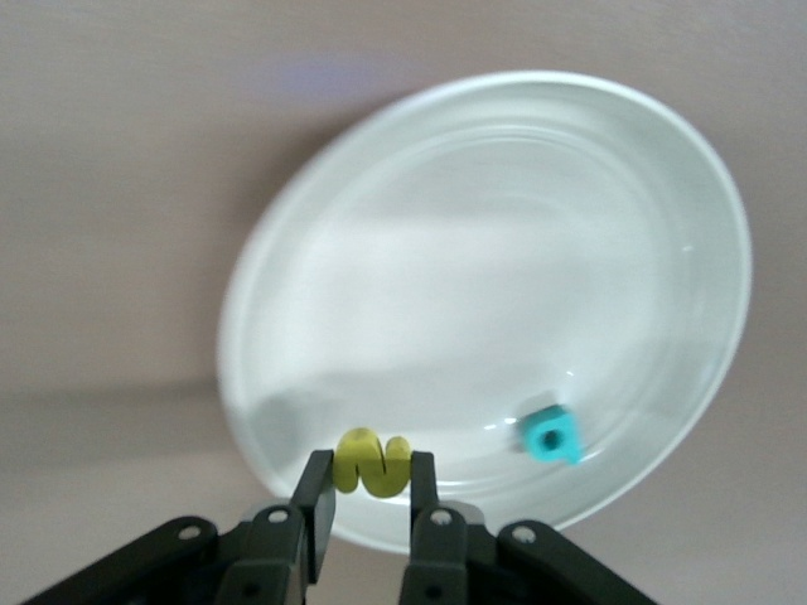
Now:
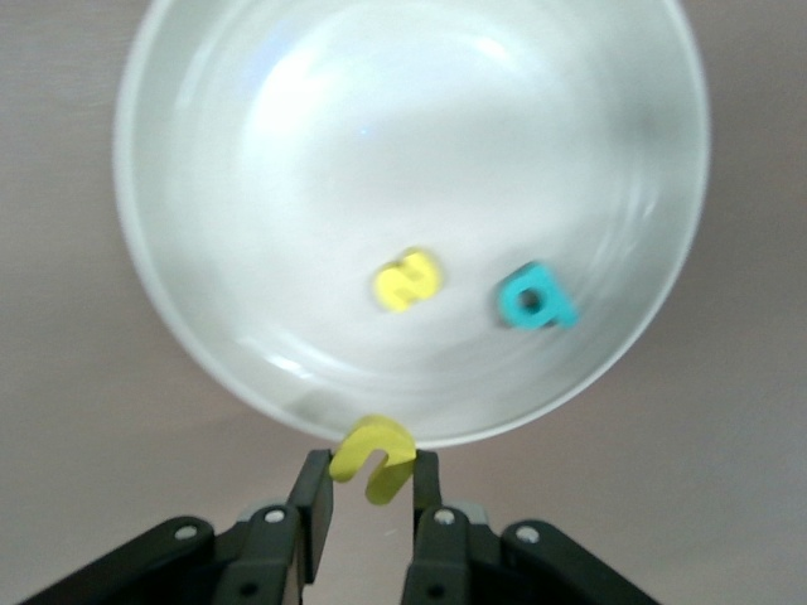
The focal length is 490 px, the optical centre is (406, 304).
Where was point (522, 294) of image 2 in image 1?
[546, 433]
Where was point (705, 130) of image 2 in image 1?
[737, 350]
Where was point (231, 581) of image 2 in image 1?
on the gripper
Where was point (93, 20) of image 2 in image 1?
[242, 89]
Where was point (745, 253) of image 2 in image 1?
[713, 428]
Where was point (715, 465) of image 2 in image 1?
[632, 582]
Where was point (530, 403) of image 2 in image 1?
hidden
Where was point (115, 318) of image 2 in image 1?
[141, 369]
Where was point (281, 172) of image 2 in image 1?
[379, 283]
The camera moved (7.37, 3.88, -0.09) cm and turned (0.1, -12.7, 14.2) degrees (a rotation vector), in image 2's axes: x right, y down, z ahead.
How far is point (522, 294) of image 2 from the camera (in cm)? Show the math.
In image 1: (546, 433)
Lens distortion: small
With the camera's turn undone = (546, 433) rotated by (-0.1, 12.7, -14.2) degrees = (704, 391)
Disparity in x = 704 − 522 = 182 px
Pixels from centre = 704 − 406 = 298 px
Depth = (focal length × move right − pixels from centre × move ahead) / disparity = (490 × 7.37 − 298 × (-0.09)) / 182 = (3611.3 − (-26.82)) / 182 = 3638.12 / 182 = 20.0 cm
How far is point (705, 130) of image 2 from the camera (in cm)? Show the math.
In image 1: (737, 350)
Lens distortion: small
With the camera's turn undone = (737, 350) rotated by (-0.1, 12.7, -14.2) degrees = (927, 245)
Disparity in x = 927 − 705 = 222 px
Pixels from centre = 927 − 406 = 521 px
Depth = (focal length × move right − pixels from centre × move ahead) / disparity = (490 × 7.37 − 521 × (-0.09)) / 222 = (3611.3 − (-46.89)) / 222 = 3658.19 / 222 = 16.5 cm
